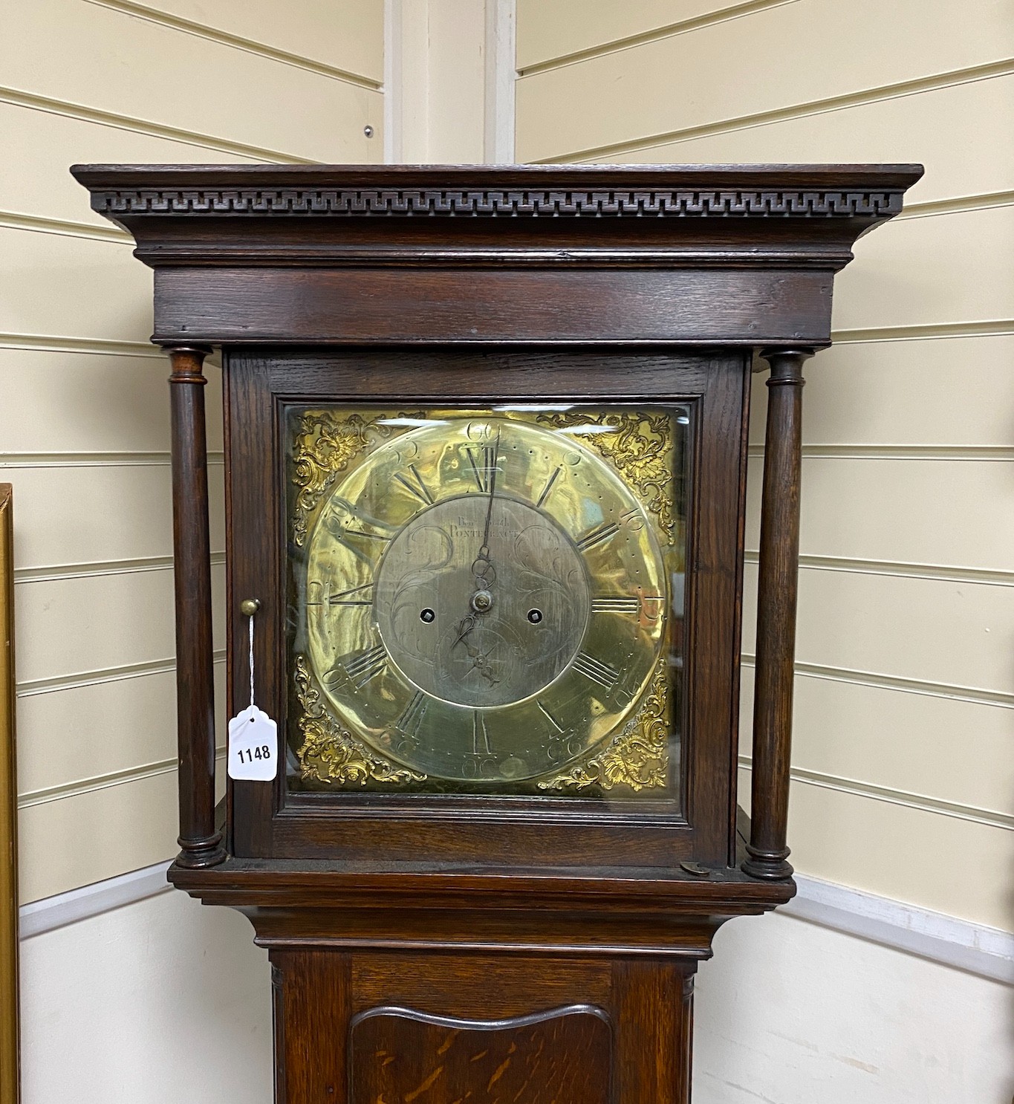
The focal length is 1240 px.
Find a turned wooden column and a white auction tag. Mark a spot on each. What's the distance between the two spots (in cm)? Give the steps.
Turned wooden column: at (778, 618), depth ≈ 93.0 cm
White auction tag: at (252, 745), depth ≈ 94.2 cm
Offset across the image ≈ 40.8 cm
Depth offset = 94.2 - 93.0 = 1.2 cm
Distance = √(offset across the image² + depth offset²) = √(40.8² + 1.2²) = 40.8 cm
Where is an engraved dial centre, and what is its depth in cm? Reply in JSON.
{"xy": [486, 613], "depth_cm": 94.5}
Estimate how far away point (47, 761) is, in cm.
117.0
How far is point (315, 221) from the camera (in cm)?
89.4
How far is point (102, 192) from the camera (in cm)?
87.9
